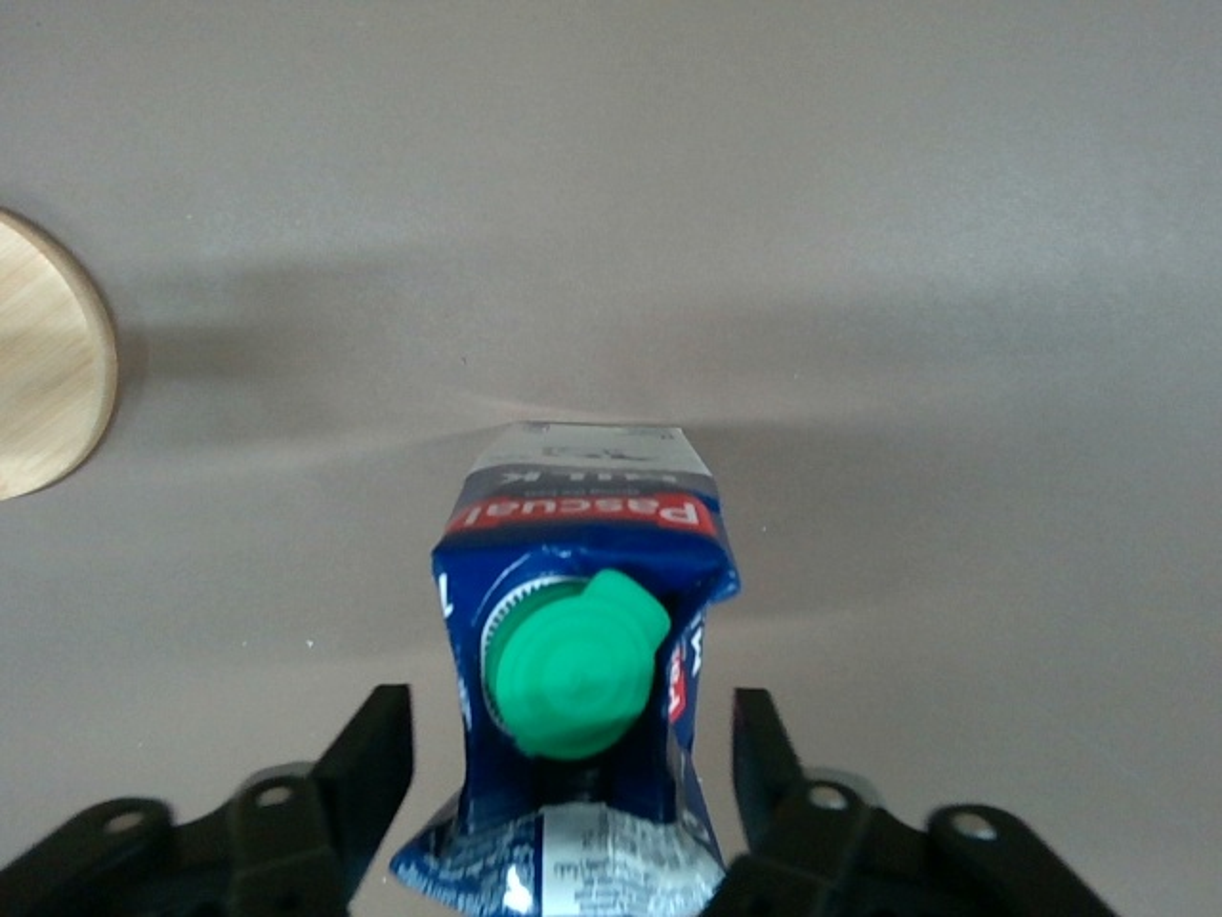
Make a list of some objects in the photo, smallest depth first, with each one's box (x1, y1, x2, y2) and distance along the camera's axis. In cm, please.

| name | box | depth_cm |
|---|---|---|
| blue milk carton | [391, 422, 739, 917] | 14.0 |
| round wooden object | [0, 210, 116, 501] | 30.1 |

